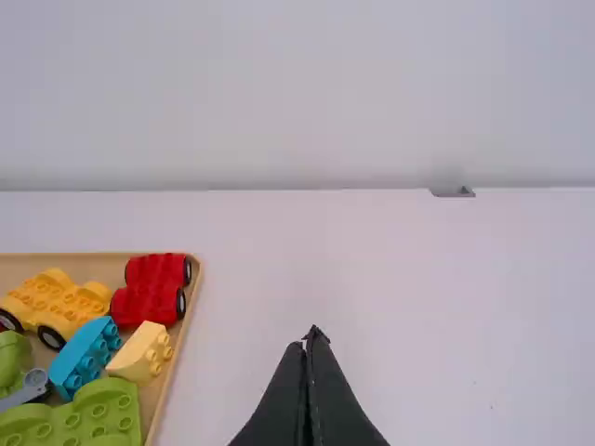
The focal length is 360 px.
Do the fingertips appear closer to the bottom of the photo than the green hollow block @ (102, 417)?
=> no
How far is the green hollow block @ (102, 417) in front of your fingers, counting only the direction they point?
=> approx. 3.5 inches
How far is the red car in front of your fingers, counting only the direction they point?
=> approx. 7.7 inches
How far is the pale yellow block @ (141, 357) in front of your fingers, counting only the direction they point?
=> approx. 5.2 inches
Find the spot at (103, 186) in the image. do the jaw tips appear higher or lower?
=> lower
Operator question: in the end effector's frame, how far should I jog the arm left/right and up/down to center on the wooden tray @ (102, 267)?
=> left by 8.9 inches and down by 5.7 inches
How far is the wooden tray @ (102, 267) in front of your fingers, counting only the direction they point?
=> approx. 10.6 inches
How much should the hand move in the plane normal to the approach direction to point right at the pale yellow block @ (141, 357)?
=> left by 4.9 inches and down by 5.4 inches
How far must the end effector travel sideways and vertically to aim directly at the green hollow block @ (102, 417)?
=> left by 5.4 inches and down by 5.8 inches
